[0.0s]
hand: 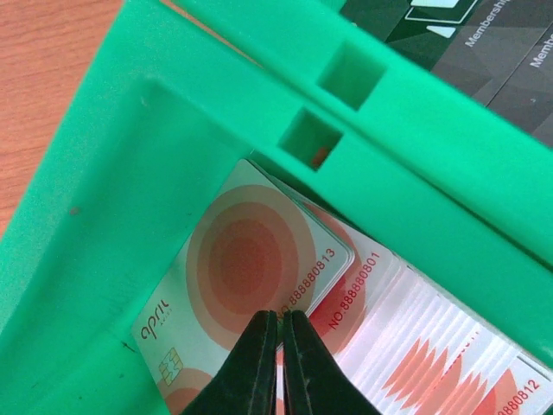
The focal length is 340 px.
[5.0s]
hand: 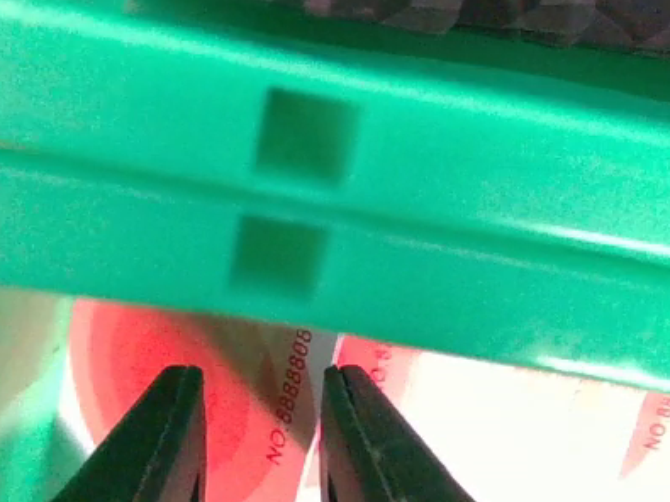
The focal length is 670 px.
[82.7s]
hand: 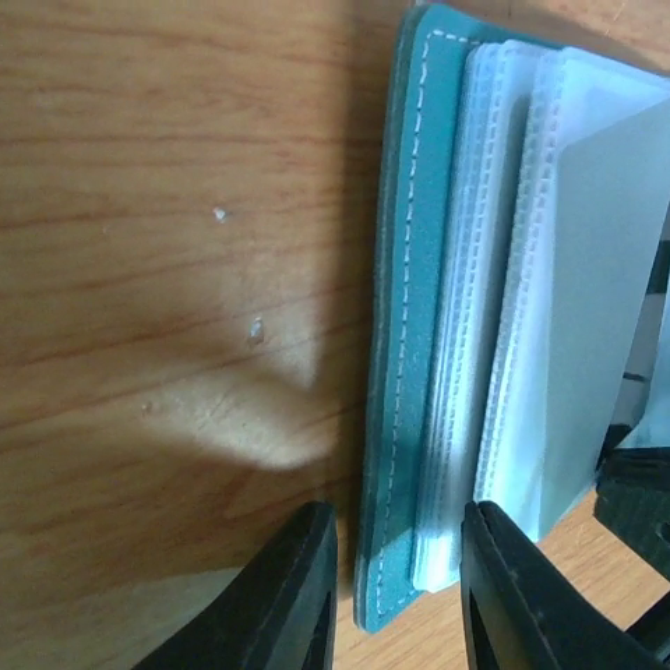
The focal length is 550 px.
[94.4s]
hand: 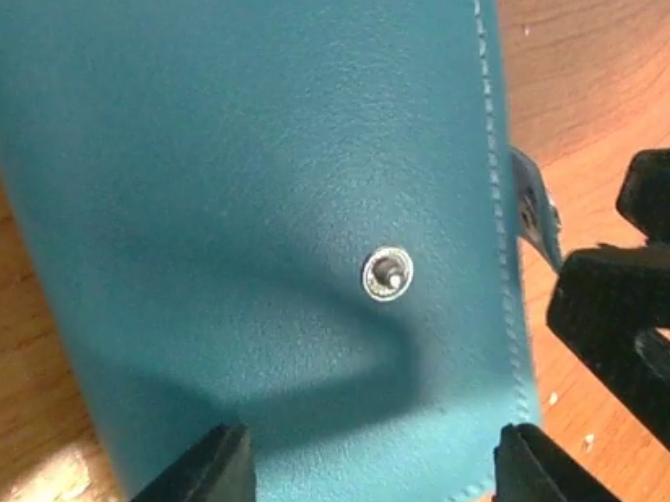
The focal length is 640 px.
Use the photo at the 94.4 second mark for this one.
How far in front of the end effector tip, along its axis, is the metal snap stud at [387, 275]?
0.6 inches
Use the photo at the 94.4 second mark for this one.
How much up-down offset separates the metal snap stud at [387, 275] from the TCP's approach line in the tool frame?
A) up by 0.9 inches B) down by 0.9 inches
A
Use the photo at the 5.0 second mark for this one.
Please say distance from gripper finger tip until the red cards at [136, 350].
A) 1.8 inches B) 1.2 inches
B
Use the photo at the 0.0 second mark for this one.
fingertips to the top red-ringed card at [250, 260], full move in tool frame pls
Left by 0.4 inches; up by 0.5 inches; forward by 0.7 inches
